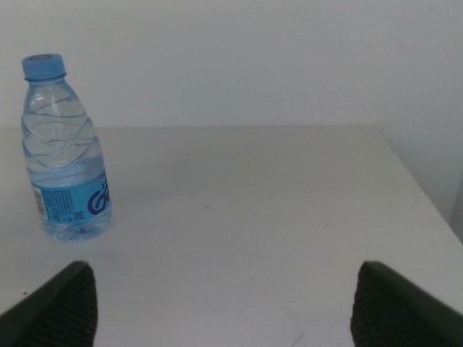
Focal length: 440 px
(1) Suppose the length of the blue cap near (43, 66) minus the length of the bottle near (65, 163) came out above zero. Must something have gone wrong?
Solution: yes
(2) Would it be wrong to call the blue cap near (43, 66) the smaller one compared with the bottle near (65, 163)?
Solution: no
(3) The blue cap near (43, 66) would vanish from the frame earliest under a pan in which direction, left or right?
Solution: right
